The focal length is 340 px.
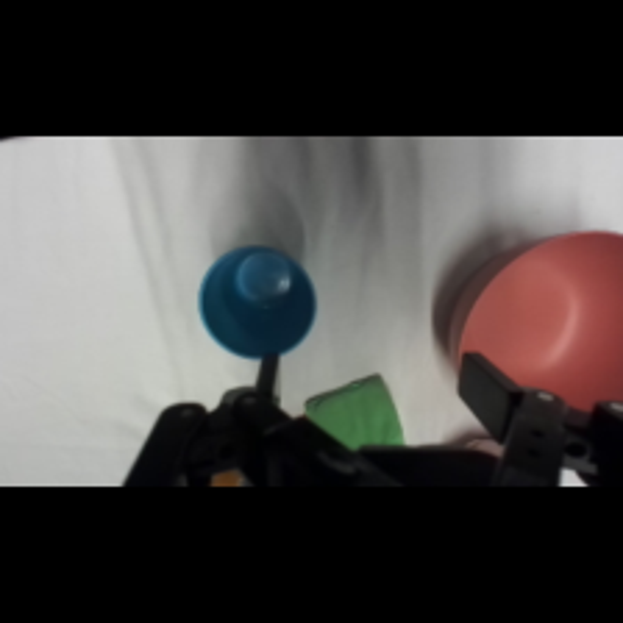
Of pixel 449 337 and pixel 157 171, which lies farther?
pixel 449 337

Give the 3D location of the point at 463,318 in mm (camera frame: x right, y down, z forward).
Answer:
(119, 2, 267)

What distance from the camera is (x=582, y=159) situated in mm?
280

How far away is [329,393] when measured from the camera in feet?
1.091

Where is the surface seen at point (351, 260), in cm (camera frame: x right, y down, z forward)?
(3.5, -4.9, 29.7)

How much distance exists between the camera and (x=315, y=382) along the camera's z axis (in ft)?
1.088

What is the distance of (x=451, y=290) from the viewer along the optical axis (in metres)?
0.309

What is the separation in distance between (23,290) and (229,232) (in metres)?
0.189

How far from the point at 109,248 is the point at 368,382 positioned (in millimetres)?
261

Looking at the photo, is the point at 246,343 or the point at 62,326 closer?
the point at 246,343

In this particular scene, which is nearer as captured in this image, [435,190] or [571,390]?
[435,190]

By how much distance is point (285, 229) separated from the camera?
28.7 centimetres

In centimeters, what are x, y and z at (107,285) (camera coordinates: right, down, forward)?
(-18.1, -2.7, 29.6)

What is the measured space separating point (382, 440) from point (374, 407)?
0.030 meters

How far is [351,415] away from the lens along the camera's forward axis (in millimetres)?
316

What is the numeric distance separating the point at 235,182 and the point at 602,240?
0.286 meters

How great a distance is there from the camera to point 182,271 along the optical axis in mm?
295

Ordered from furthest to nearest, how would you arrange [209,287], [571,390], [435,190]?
[571,390] > [435,190] > [209,287]

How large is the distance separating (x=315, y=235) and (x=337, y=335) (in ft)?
0.311

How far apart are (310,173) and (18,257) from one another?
0.258 meters

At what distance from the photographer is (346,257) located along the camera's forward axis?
0.296 metres

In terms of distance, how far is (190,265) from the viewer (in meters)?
0.293

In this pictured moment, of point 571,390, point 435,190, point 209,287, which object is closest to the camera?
point 209,287
